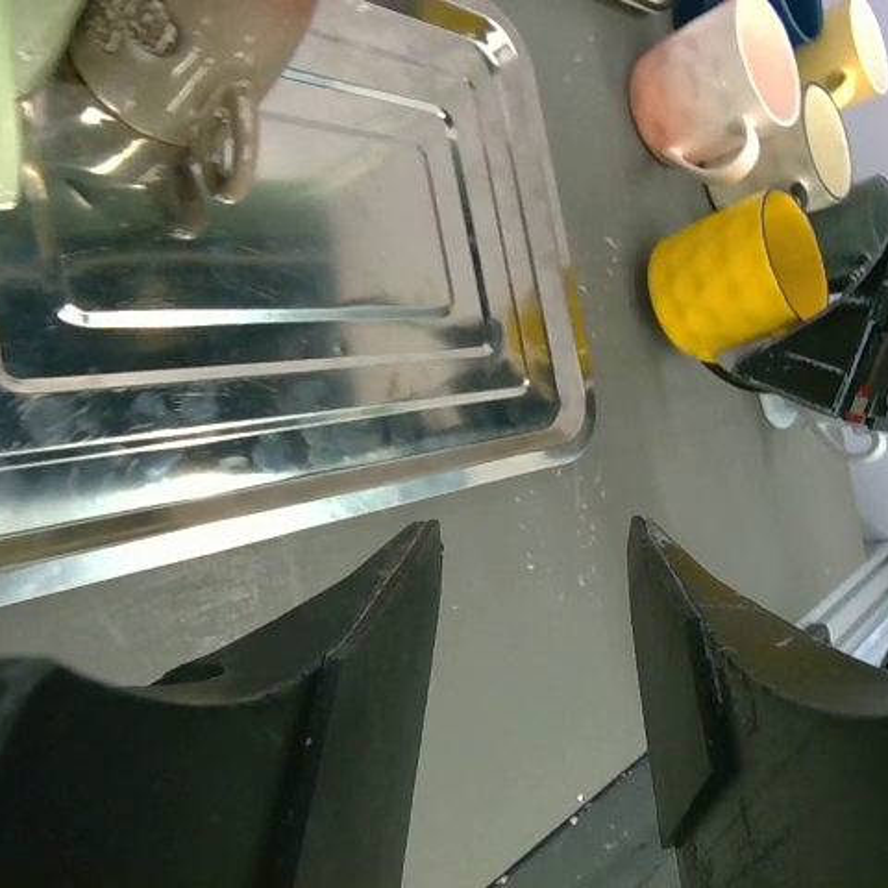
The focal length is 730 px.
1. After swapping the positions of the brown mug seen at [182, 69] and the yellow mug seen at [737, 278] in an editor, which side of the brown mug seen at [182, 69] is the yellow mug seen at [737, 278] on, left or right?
left
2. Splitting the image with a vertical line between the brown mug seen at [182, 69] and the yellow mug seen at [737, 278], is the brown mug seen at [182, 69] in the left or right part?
left
